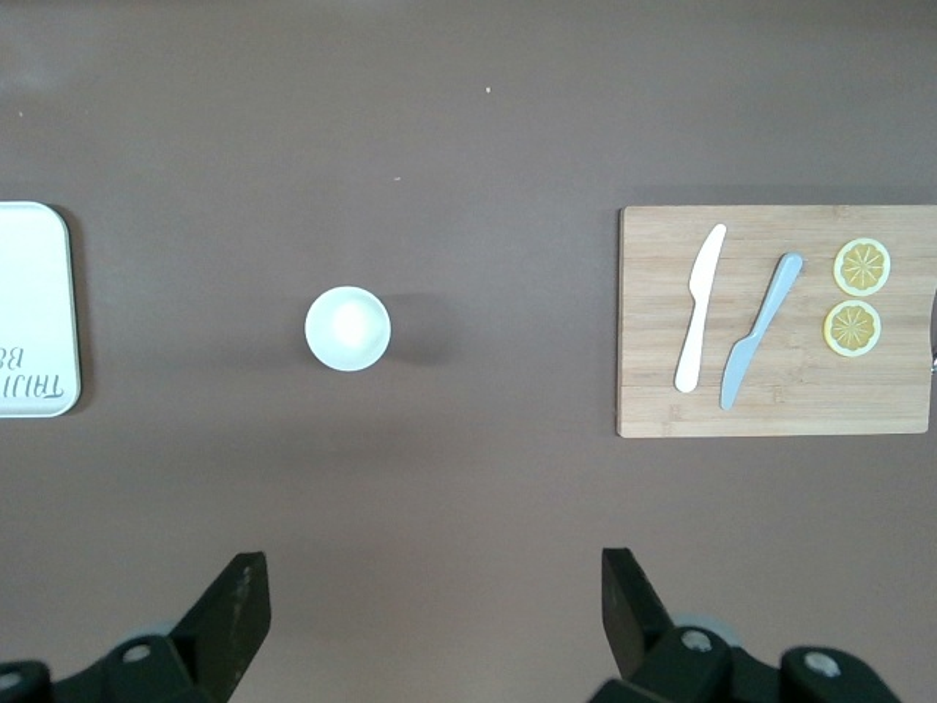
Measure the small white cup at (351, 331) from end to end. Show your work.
Physical size ~ 7.7 cm
Edge pixels: (318, 298), (379, 359)
Size in pixels = sqrt((379 - 318)**2 + (359 - 298)**2) = 86 px
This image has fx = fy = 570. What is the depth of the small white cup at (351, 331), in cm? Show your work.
Distance from the camera = focal length * physical size / size in pixels = 570 * 7.7 / 86 = 51.0 cm
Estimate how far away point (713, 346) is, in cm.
57.8
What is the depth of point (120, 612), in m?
0.614
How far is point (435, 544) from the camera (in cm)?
61.0
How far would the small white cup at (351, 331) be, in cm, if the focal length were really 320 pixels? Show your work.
Distance from the camera = focal length * physical size / size in pixels = 320 * 7.7 / 86 = 28.7 cm
